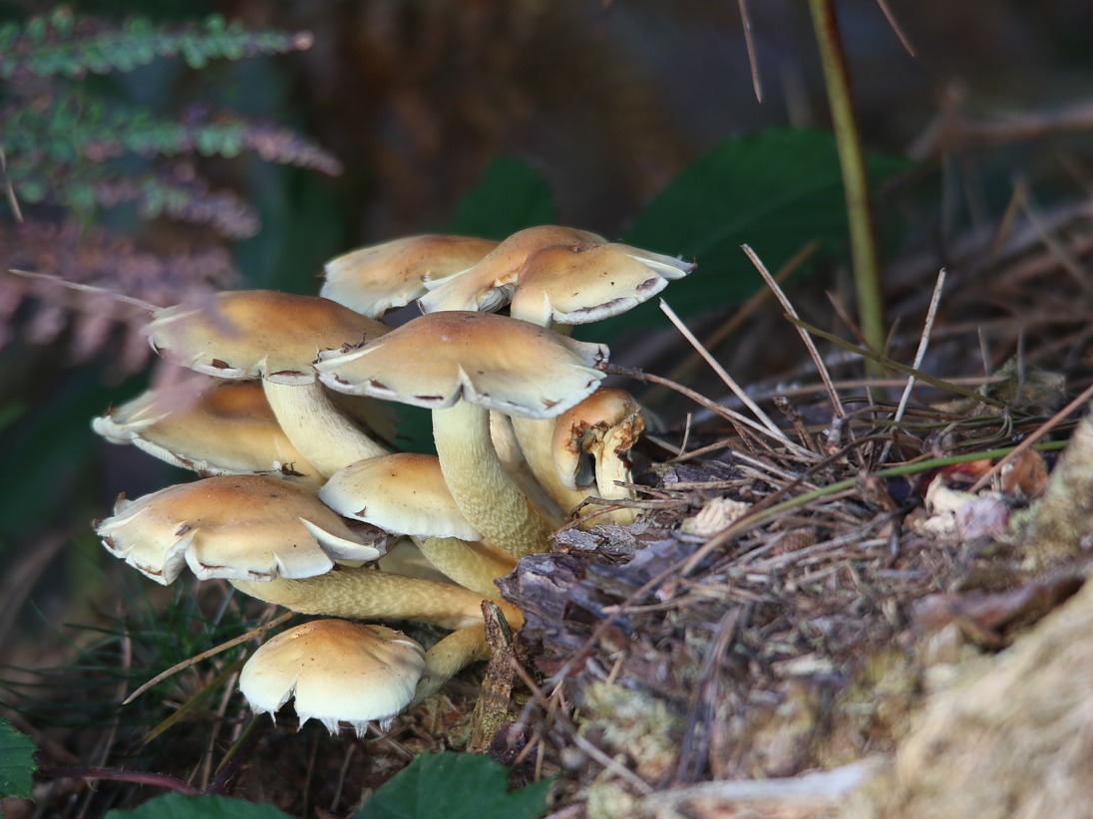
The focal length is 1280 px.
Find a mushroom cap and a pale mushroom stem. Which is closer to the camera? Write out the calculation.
Mushroom cap: at (469, 364), depth ≈ 18.7 cm
Pale mushroom stem: at (375, 598), depth ≈ 22.0 cm
Compare the depths: 18.7 < 22.0
Answer: mushroom cap
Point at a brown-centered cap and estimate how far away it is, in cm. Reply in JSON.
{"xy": [232, 532], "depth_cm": 19.6}
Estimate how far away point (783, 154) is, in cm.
29.9
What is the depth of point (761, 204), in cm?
29.6
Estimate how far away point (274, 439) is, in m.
0.23
